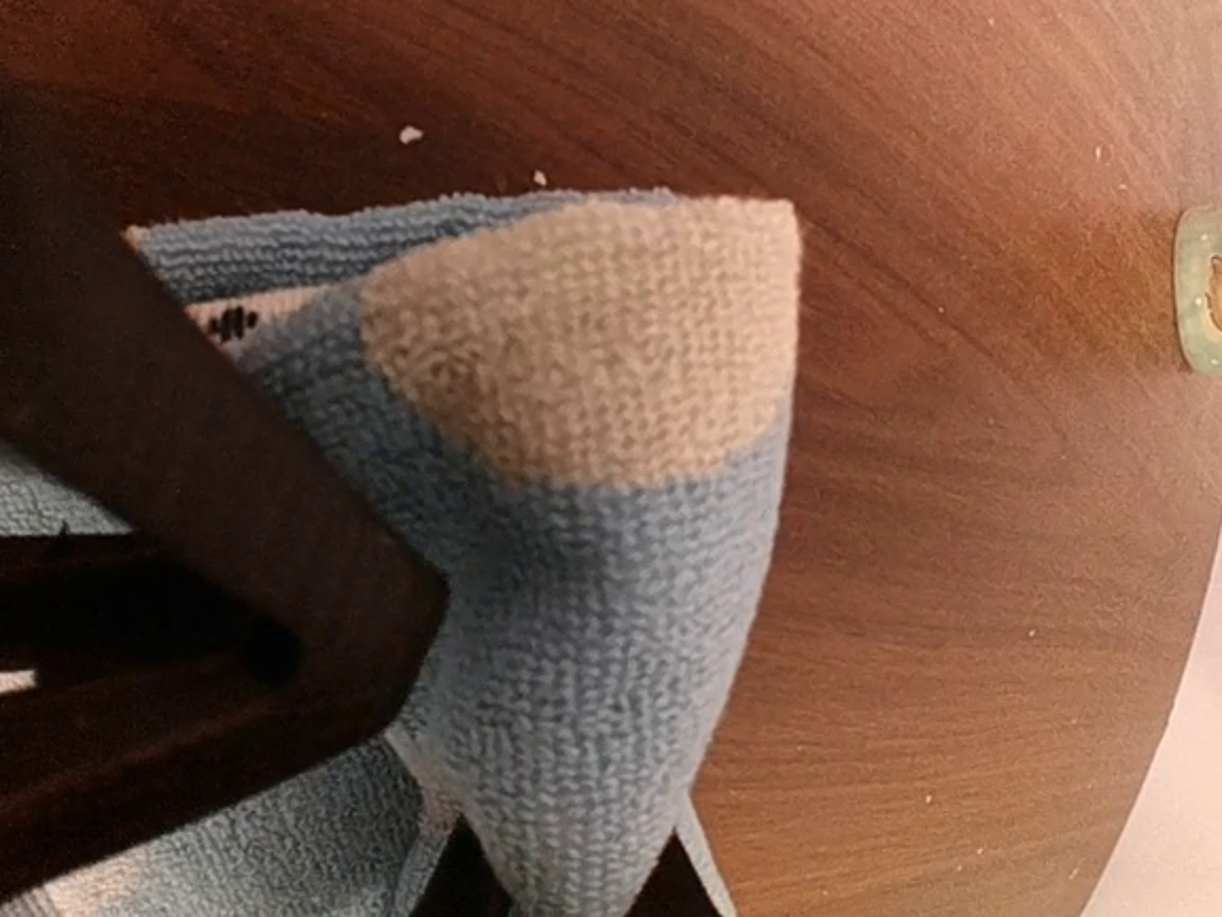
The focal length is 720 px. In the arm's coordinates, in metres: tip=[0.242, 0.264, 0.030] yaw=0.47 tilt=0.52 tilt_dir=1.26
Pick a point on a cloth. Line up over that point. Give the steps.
Cloth: pixel (546, 376)
Spot straight below the gripper: (511, 718)
Gap right in the picture ≈ -0.013 m (as if seen from straight overhead; perspective puts the point's pixel right of the landing spot)
Gap up in the picture ≈ 0.058 m
Picture right, in the arm's axes = (cos(yaw), sin(yaw)) = (cos(0.47), sin(0.47)) = (0.892, 0.453)
Picture up, in the arm's axes = (-sin(yaw), cos(yaw)) = (-0.453, 0.892)
Move = gap right · picture right + gap up · picture up = -0.013 · (0.892, 0.453) + 0.058 · (-0.453, 0.892) = (-0.038, 0.046) m
New position = tip + move = (0.242, 0.264) + (-0.038, 0.046) = (0.204, 0.310) m
Distance to move = √((-0.038)² + 0.046²) = 0.060 m
Lined up before the move (within 0.02 m)? 0.060 ≥ 0.02, so no
